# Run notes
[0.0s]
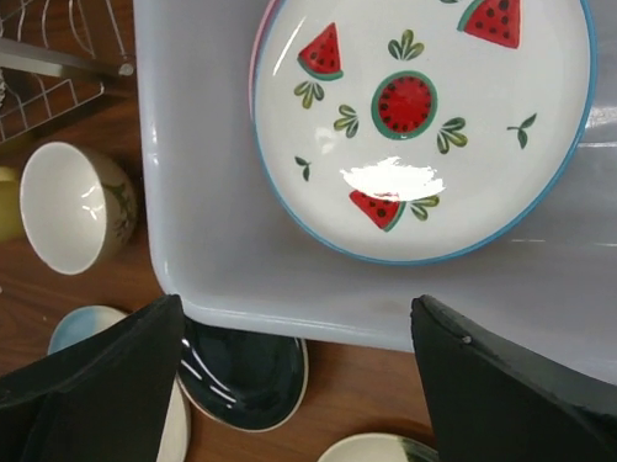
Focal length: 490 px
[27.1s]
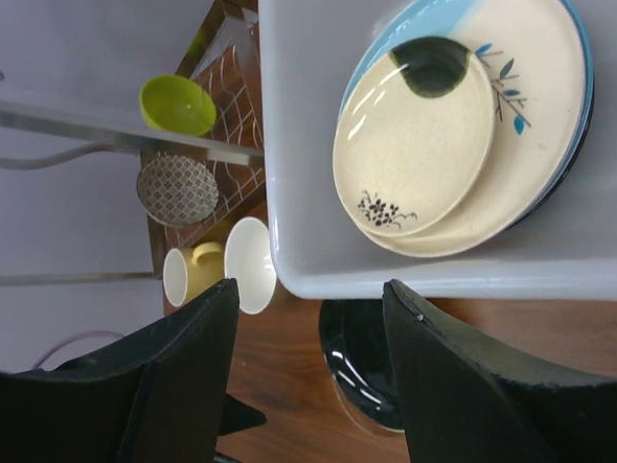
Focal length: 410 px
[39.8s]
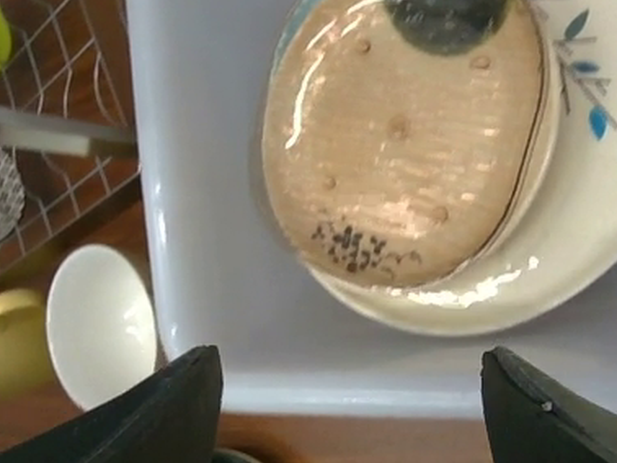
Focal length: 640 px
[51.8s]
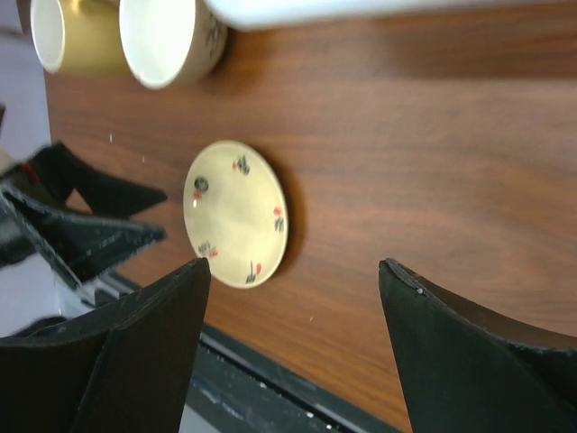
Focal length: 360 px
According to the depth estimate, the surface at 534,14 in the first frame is 256 mm from the camera.
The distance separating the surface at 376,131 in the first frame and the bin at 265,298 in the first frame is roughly 126 mm.
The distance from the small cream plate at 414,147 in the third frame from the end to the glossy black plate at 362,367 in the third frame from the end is 229 mm.
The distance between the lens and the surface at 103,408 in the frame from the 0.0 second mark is 89 mm.
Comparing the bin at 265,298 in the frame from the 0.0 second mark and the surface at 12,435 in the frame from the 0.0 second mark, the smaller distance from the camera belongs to the surface at 12,435 in the frame from the 0.0 second mark.
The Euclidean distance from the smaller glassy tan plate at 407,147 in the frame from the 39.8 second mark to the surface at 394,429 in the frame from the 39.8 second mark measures 176 mm.
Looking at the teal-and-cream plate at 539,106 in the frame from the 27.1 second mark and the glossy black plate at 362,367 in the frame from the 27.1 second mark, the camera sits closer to the teal-and-cream plate.
